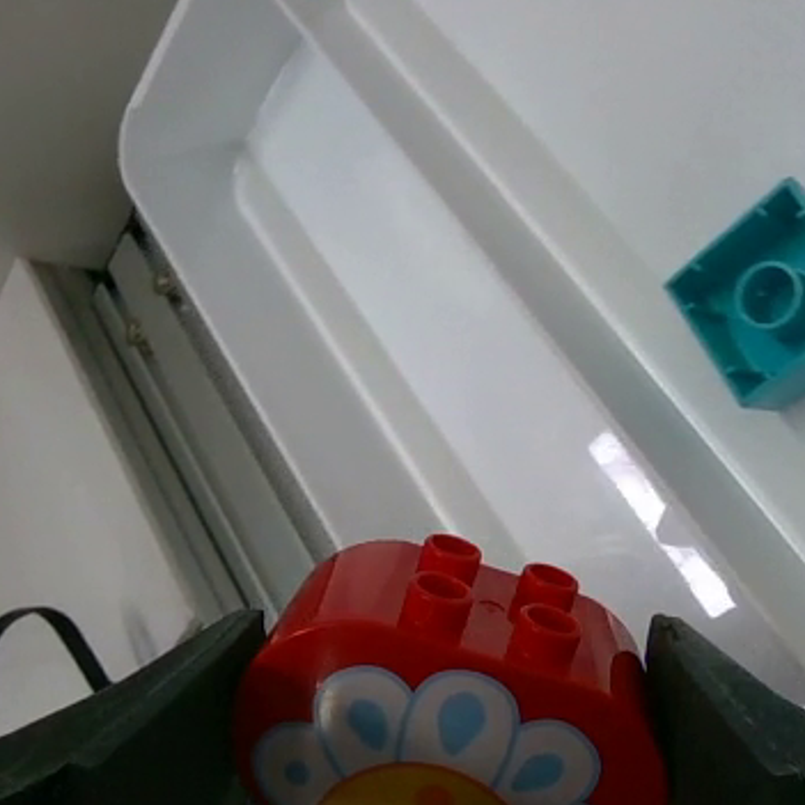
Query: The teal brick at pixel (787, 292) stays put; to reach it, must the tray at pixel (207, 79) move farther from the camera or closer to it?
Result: closer
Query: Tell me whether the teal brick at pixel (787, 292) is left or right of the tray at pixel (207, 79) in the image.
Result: right
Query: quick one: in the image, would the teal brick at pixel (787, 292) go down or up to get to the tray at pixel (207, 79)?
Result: up
